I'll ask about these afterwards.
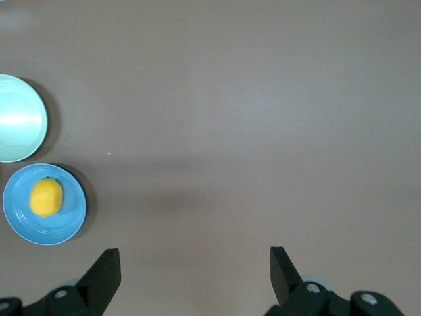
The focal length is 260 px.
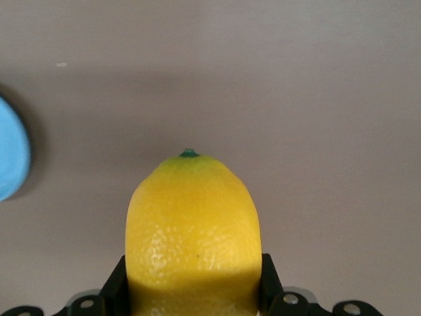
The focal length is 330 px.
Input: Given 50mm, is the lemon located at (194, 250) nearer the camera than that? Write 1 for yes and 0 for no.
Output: 0
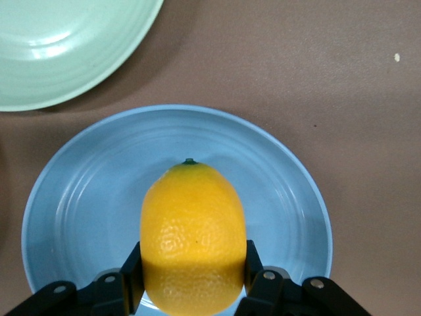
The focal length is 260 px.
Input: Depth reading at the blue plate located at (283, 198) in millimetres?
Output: 172mm
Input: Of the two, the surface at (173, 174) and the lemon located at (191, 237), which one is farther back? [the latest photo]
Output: the surface at (173, 174)
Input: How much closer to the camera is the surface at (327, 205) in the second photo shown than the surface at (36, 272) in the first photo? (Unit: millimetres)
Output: 151mm
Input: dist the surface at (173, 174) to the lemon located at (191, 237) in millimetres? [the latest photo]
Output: 37mm
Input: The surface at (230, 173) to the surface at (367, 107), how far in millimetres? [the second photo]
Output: 366mm
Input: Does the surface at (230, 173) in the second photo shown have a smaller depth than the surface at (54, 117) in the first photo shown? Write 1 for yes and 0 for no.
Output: 1
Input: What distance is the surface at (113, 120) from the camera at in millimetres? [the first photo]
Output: 596mm
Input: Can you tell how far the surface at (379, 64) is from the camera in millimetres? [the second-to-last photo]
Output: 424mm
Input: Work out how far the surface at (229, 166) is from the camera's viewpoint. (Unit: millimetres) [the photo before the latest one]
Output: 486mm
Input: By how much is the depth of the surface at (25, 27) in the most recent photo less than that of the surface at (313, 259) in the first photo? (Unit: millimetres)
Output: 459mm
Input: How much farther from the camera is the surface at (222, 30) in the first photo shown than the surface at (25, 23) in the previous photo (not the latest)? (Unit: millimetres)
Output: 124mm
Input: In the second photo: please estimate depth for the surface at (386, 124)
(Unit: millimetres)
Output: 449mm
